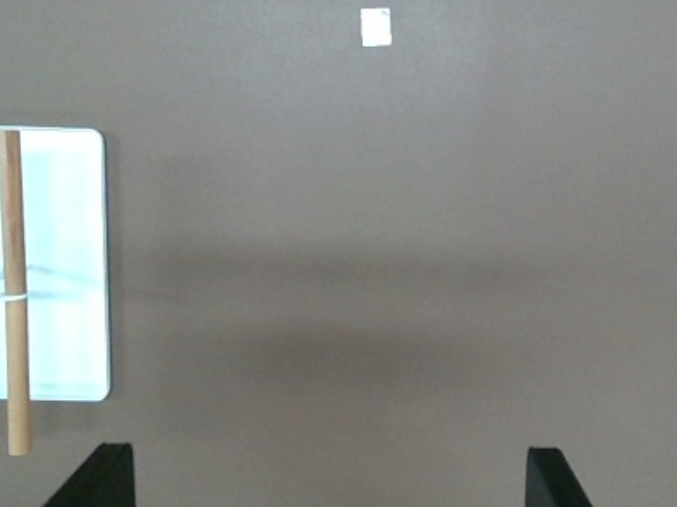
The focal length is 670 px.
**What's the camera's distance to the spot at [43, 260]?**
23.0 inches.

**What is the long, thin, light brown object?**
A wooden stick

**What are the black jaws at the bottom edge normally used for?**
They are used for gripping and holding objects.

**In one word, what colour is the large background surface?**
Grey

